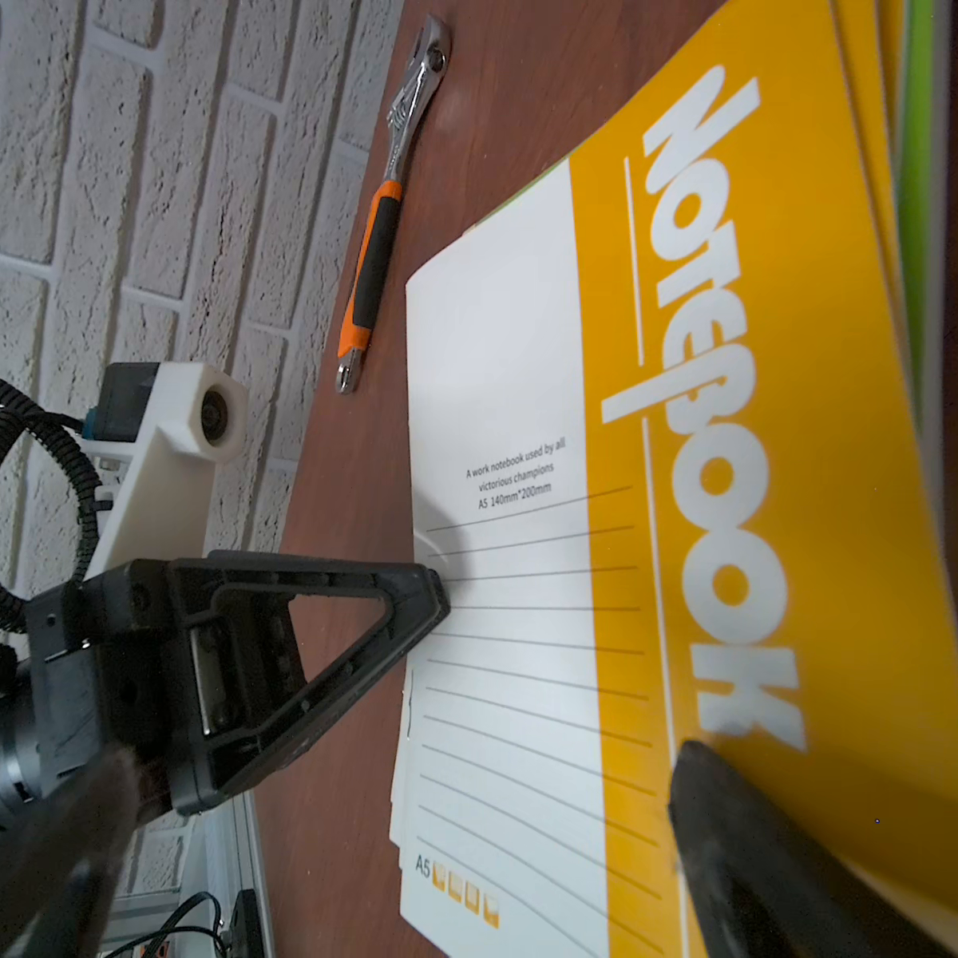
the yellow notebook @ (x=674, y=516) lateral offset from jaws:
5.8 cm right
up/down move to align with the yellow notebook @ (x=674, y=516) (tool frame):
2.6 cm up
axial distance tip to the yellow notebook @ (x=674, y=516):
4.0 cm
